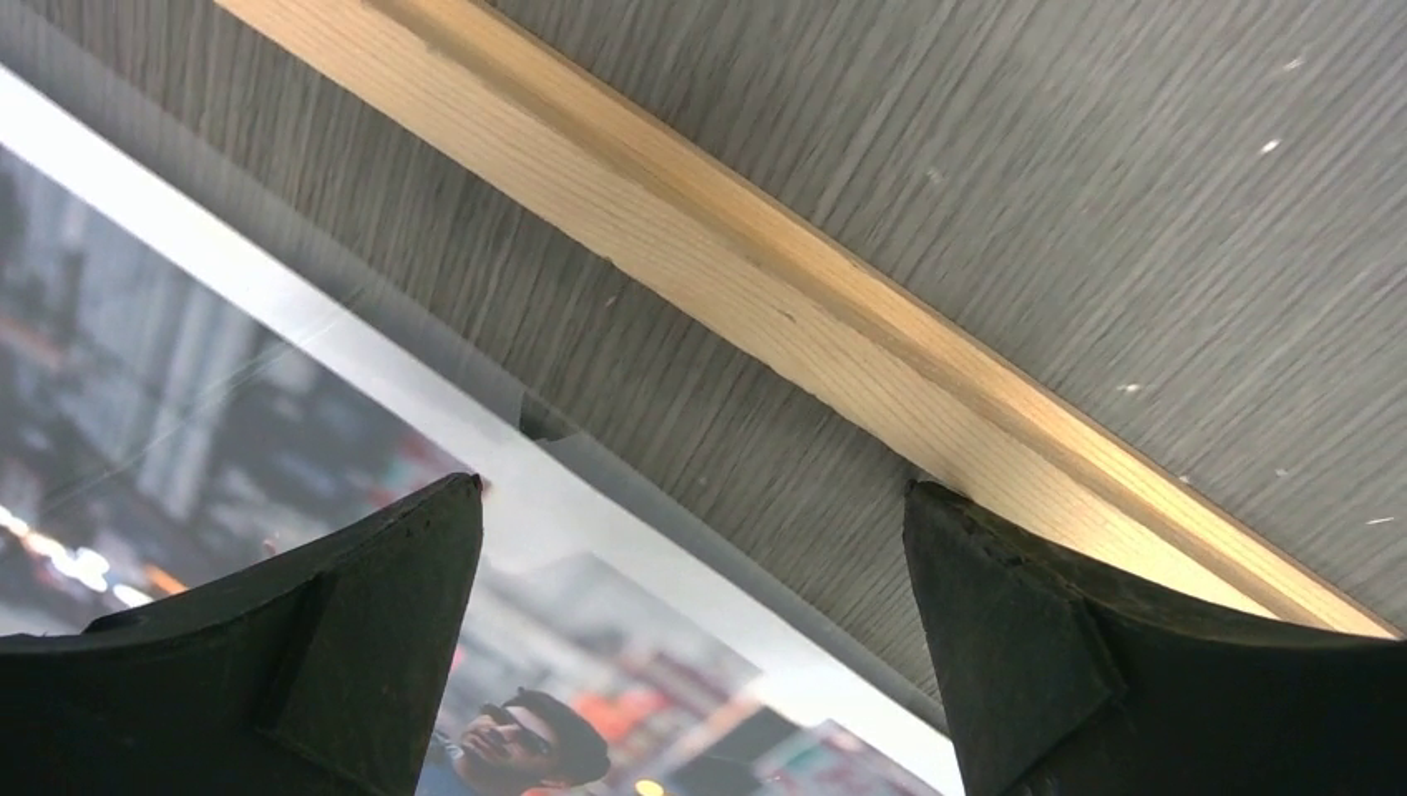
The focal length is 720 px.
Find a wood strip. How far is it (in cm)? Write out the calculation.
Location: (432, 58)
Edge pixels: (774, 369), (850, 254)
Apparent span = √((850 − 774)² + (369 − 254)²) = 138 px
True span ≈ 2.5 cm
Distance = focal length × true span / apparent span = 720 × 2.5 / 138 = 13.0 cm
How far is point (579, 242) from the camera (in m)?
0.140
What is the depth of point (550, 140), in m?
0.120
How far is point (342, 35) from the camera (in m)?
0.124
